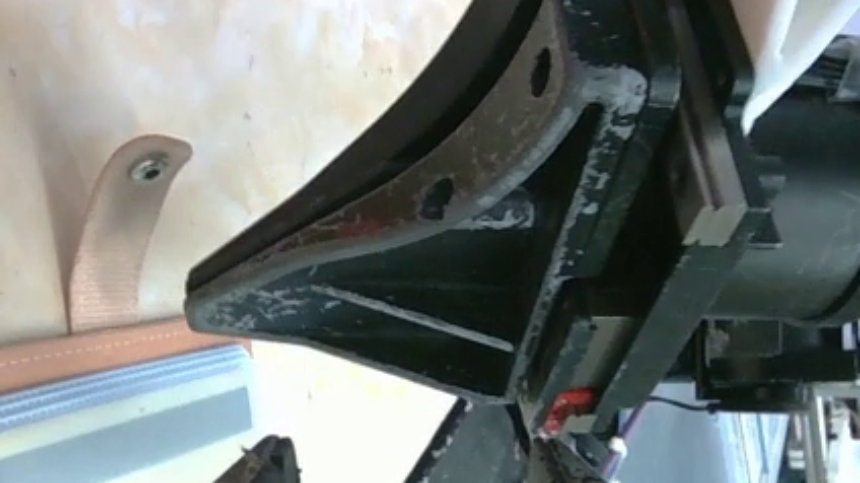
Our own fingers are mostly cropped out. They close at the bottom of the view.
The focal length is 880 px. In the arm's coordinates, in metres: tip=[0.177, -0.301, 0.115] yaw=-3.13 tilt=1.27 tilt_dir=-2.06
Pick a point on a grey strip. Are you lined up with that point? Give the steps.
Grey strip: at (35, 477)
Going straight down, the gripper lands at: (57, 457)
Offset right in the image ~ -0.005 m
Offset up in the image ~ -0.005 m
Image right, in the arm's axes = (cos(yaw), sin(yaw)) = (cos(-3.13), sin(-3.13)) = (-1.000, -0.012)
Image up, in the arm's axes = (-sin(yaw), cos(yaw)) = (0.012, -1.000)
Move = offset right * image right + offset up * image up = -0.005 * (-1.000, -0.012) + (-0.005) * (0.012, -1.000) = (0.005, 0.005) m
Goal = tip + move = (0.177, -0.301) + (0.005, 0.005) = (0.182, -0.296) m
Length of the move = sqrt(0.005**2 + 0.005**2) = 0.007 m
Lined up (within 0.02 m)? 0.007 < 0.02, so yes
